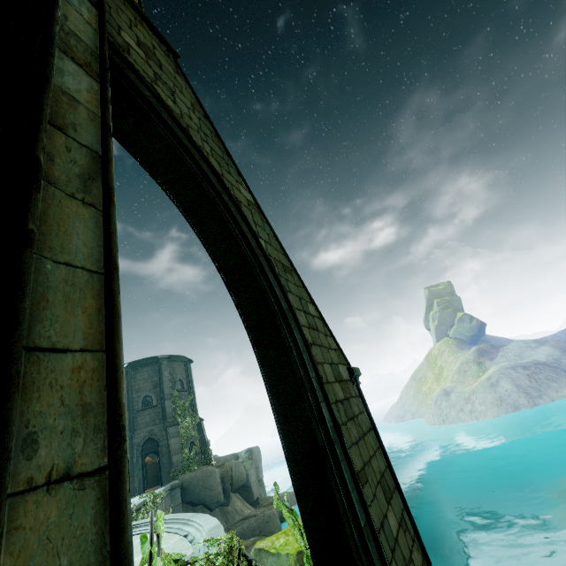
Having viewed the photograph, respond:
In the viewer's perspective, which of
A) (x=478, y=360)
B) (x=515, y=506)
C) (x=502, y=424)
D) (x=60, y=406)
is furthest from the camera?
(x=478, y=360)

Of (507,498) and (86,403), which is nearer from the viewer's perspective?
(86,403)

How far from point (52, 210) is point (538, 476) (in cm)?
3740

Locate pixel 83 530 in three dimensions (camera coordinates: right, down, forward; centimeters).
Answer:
(-77, 95, 109)

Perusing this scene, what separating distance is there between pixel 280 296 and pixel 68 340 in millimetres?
3204

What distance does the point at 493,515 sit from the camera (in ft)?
77.7

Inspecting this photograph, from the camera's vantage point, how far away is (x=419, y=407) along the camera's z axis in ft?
184

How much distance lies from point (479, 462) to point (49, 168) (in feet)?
127

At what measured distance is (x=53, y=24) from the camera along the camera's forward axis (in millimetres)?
2348

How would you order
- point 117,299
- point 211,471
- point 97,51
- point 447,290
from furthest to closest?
point 447,290
point 211,471
point 97,51
point 117,299

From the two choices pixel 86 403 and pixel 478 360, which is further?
pixel 478 360

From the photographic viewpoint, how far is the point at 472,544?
2348cm

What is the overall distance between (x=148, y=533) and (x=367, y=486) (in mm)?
5843

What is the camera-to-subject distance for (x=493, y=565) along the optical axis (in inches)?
857

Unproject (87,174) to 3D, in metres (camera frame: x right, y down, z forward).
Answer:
(-1.34, -0.75, 1.95)

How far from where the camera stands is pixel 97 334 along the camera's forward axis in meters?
1.49

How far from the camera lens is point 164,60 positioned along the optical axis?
15.2 ft

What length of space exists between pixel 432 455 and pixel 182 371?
34004 mm

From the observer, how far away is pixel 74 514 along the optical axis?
1.09 m

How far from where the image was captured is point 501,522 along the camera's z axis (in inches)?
905

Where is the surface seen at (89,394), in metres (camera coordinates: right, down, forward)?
(-0.90, 0.52, 1.32)

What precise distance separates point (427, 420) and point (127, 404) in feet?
138

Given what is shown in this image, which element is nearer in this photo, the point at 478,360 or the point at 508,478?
the point at 508,478
